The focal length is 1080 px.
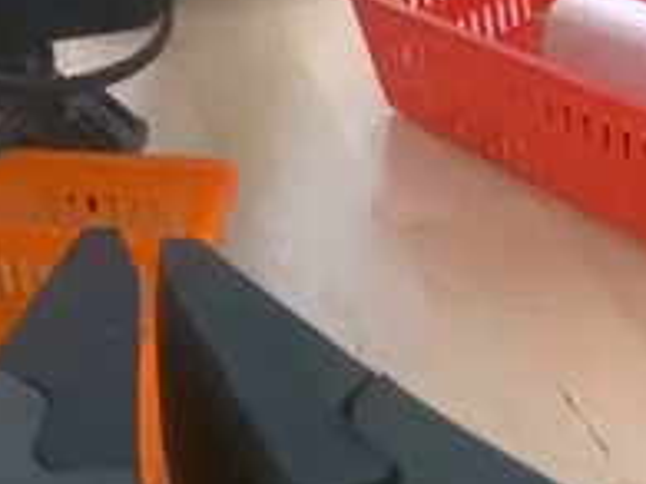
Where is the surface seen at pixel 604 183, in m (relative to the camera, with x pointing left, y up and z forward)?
(-0.084, 0.019, 0.359)

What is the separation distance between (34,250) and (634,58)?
8.13 inches

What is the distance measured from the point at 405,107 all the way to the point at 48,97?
0.16 metres

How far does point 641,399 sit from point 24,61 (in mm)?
192

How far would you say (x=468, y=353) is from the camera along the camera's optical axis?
332 millimetres

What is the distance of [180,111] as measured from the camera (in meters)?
0.46

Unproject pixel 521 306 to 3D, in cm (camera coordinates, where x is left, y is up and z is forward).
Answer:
(-5.7, -1.8, 34.8)

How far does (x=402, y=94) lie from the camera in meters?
0.42

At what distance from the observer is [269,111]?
449 millimetres

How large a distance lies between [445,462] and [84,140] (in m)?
0.32

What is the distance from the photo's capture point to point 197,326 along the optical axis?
0.09 metres

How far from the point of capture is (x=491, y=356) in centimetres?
33.2

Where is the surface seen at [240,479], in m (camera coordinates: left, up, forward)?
(0.006, -0.017, 0.080)

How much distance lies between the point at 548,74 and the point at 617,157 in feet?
0.10

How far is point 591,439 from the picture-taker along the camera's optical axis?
12.07 inches

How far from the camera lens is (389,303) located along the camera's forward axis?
351mm

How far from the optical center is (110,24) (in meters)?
0.28
